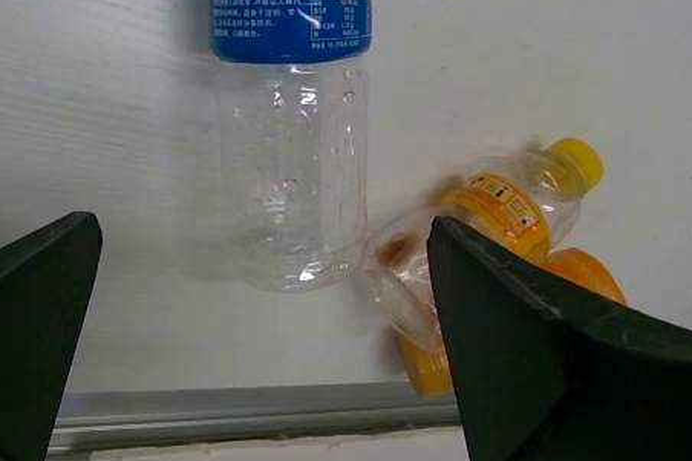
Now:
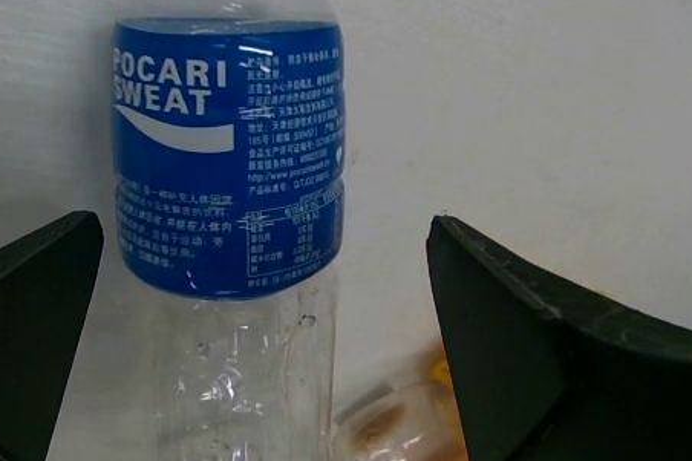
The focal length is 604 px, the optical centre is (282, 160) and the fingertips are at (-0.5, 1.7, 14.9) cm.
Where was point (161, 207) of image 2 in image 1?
out of view
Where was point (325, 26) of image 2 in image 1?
out of view
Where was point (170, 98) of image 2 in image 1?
out of view
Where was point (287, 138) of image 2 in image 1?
out of view
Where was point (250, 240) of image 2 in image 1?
[313, 11]
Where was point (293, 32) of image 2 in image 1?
out of view
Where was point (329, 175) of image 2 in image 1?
out of view
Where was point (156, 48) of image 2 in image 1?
out of view
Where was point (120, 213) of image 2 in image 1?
[215, 11]
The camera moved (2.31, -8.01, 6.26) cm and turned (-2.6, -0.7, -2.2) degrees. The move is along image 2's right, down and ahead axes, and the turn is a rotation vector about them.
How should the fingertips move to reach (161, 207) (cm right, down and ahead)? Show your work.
Same point in image 1: out of view, so can't triangulate
Estimated depth ≈ 14.6 cm
Right of the camera = (x - centre x) * depth / focal length = (161 - 282) * 14.6 / 604 = -2.9 cm
Down from the camera = (y - centre y) * depth / focal length = (207 - 160) * 14.6 / 604 = 1.1 cm
Offset = (right, down, depth) - fingertips = (-2.9, 1.1, 14.6) - (-0.5, 1.7, 14.9) = (-2.4, -0.6, -0.3) cm
Between the fingers? maybe
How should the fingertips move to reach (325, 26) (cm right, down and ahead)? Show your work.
Same point in image 1: out of view, so can't triangulate
Estimated depth ≈ 14.6 cm
Right of the camera = (x - centre x) * depth / focal length = (325 - 282) * 14.6 / 604 = 1.0 cm
Down from the camera = (y - centre y) * depth / focal length = (26 - 160) * 14.6 / 604 = -3.2 cm
Offset = (right, down, depth) - fingertips = (1.0, -3.2, 14.6) - (-0.5, 1.7, 14.9) = (1.5, -4.9, -0.3) cm
Between the fingers? no
